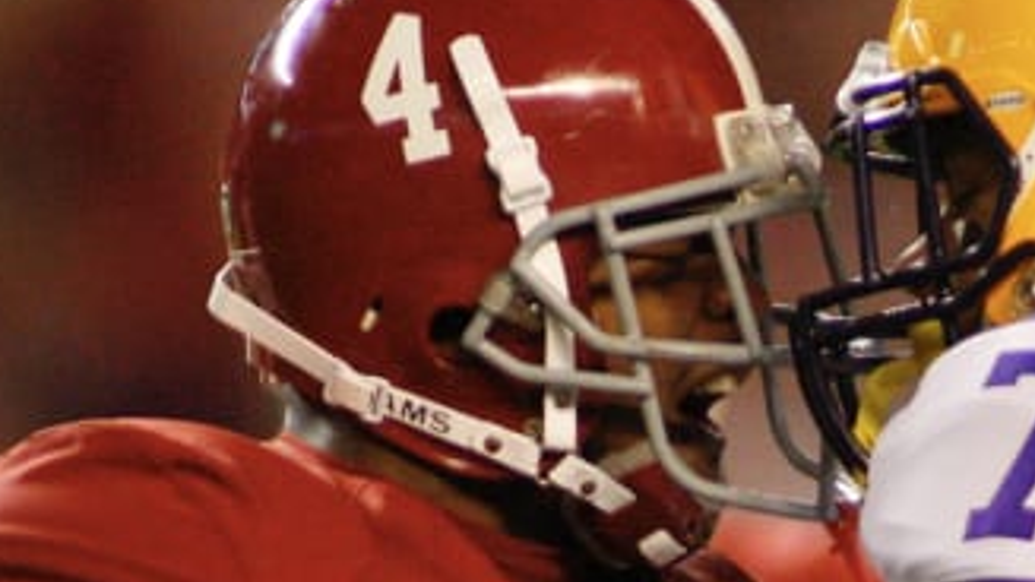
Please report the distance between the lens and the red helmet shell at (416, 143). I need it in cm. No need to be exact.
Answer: About 201 cm
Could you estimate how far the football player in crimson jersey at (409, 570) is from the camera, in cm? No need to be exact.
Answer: About 195 cm
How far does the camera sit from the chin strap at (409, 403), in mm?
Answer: About 2005 mm
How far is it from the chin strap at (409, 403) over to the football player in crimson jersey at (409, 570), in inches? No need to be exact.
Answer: About 4 in
